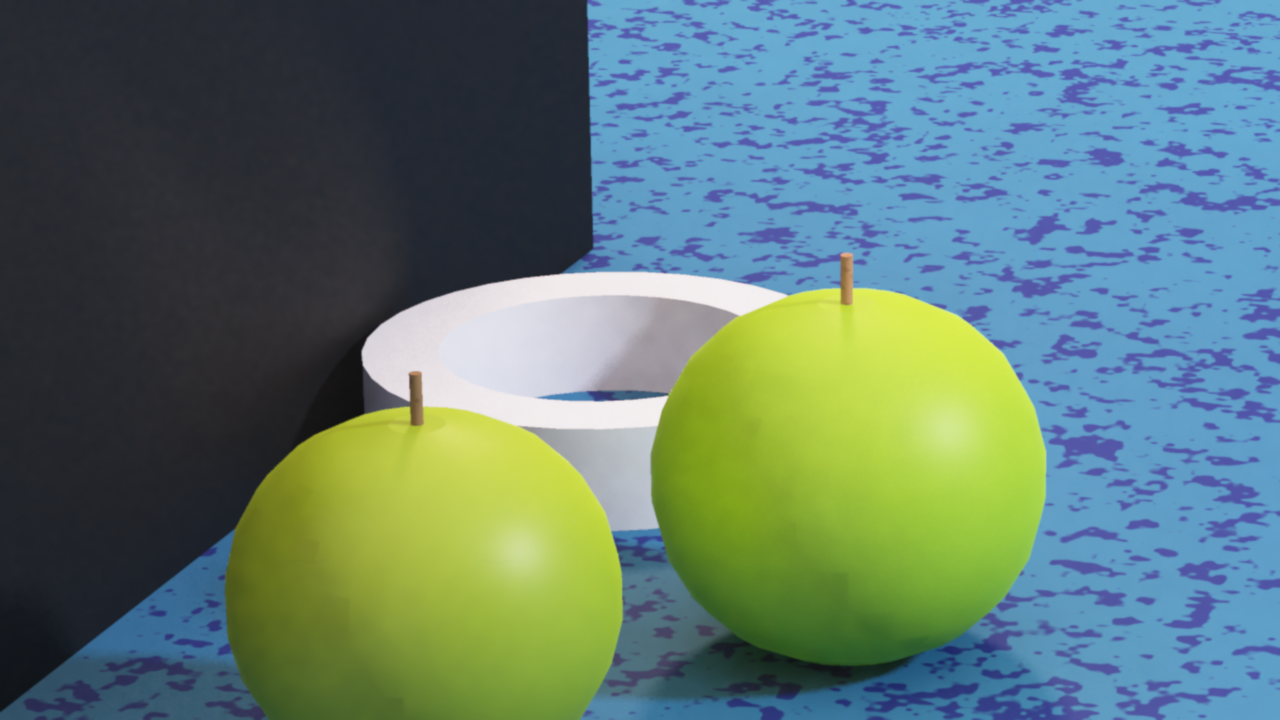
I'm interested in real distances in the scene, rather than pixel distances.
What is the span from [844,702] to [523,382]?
197 millimetres

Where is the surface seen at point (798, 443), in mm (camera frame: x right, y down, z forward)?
(31, 16, 877)

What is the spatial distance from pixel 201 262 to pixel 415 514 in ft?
0.512

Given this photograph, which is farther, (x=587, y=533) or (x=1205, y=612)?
(x=1205, y=612)

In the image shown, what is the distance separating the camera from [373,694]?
829 mm

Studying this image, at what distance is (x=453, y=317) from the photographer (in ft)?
3.469

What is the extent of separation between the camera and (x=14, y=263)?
889mm

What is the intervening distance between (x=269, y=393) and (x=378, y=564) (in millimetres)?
186

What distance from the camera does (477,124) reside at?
110.3 cm

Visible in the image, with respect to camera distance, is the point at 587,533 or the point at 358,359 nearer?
the point at 587,533

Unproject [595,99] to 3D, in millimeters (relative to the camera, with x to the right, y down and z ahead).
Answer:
(-13, -77, 1323)

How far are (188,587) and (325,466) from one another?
0.428ft

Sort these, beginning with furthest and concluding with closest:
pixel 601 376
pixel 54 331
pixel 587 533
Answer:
pixel 601 376 → pixel 54 331 → pixel 587 533

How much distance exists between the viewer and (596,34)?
1.393 m

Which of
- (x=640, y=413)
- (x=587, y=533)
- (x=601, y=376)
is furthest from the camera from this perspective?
(x=601, y=376)

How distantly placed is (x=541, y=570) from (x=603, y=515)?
3.1 cm

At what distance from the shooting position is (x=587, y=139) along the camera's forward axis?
117.4 centimetres

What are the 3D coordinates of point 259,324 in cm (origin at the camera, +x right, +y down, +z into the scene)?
(-8.4, -0.8, 99.8)

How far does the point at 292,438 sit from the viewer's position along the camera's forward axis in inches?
40.17

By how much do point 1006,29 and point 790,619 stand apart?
1.736 ft

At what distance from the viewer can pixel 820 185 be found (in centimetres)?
123.6

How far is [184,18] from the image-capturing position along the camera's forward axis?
3.111ft

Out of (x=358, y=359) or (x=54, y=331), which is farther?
(x=358, y=359)
